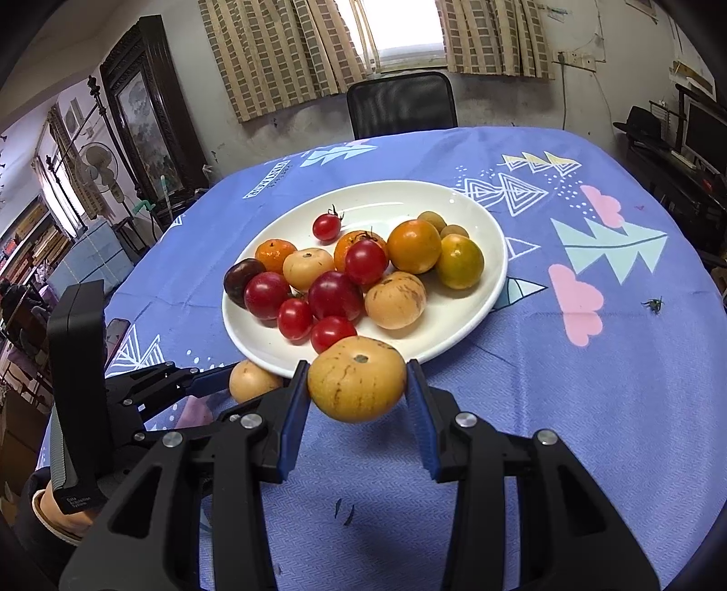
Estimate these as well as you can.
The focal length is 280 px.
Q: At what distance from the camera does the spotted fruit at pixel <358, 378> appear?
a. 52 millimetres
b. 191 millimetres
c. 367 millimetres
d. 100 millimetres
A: d
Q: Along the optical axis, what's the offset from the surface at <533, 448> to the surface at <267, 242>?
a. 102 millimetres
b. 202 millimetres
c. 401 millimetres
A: b
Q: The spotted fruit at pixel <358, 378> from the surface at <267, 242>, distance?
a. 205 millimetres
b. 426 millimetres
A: a
